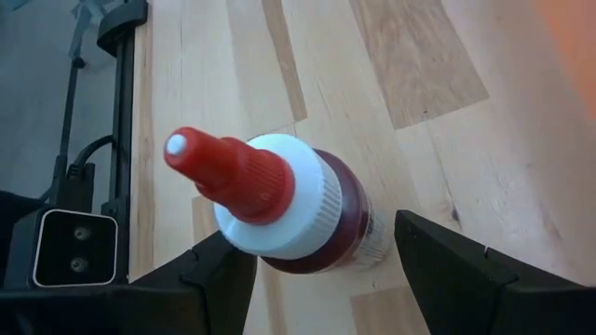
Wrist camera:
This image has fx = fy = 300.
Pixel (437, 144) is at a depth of 6 in.
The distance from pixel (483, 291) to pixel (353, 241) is 1 in.
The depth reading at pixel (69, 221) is 7 in.
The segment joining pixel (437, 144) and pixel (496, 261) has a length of 3 in.
